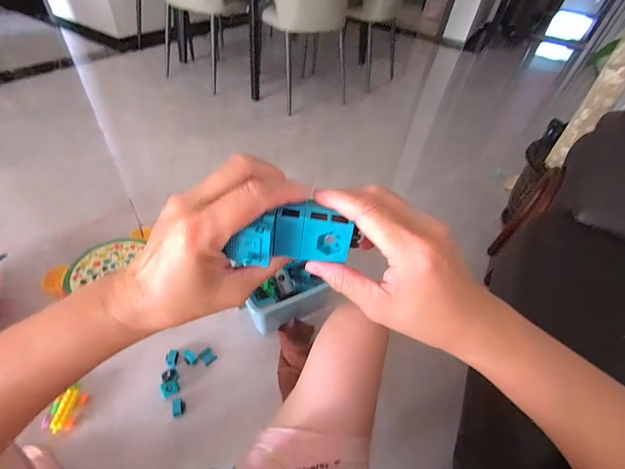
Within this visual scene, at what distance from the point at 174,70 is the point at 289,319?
1.941m

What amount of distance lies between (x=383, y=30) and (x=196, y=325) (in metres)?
1.896

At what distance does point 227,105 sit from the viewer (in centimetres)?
180.2

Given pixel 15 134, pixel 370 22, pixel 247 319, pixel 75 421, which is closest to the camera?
pixel 75 421

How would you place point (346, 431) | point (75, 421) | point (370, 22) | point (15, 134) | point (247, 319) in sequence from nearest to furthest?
1. point (346, 431)
2. point (75, 421)
3. point (247, 319)
4. point (15, 134)
5. point (370, 22)

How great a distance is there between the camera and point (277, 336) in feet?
2.828

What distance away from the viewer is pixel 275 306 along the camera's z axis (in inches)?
31.04

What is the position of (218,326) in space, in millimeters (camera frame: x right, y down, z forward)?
(-260, 256, 868)

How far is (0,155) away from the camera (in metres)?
1.262

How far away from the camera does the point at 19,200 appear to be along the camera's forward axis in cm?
113.1

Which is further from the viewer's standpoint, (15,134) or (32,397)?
(15,134)

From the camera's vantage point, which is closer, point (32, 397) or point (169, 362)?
point (32, 397)

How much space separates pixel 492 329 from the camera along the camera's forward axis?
195mm

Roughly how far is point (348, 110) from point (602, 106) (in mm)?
1332

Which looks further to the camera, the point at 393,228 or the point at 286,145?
the point at 286,145

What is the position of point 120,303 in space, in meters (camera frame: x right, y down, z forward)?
(-0.113, 0.041, 0.184)

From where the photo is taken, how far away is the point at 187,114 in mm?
2113

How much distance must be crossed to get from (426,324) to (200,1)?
2044mm

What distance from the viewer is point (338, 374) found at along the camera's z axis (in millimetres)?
428

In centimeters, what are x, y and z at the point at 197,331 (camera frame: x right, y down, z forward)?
(-31.0, 26.0, 84.3)

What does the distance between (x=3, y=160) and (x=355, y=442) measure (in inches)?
63.91

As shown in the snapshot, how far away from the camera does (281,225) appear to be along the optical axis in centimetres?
19.9

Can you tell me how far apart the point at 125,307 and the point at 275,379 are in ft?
2.239
